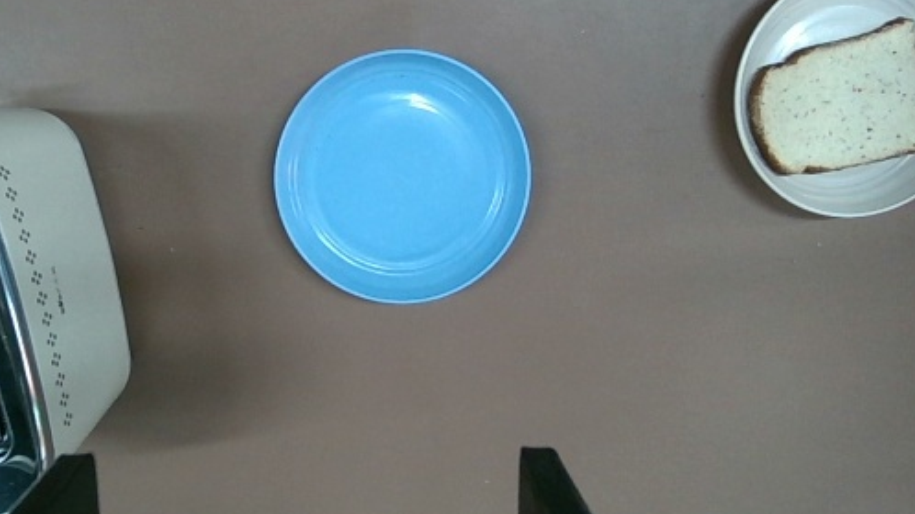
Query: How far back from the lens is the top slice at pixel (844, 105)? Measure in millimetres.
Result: The depth is 556 millimetres.
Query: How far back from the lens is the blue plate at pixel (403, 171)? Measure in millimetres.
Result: The depth is 568 millimetres.
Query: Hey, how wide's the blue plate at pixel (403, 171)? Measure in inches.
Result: Best guess: 7.8 inches.
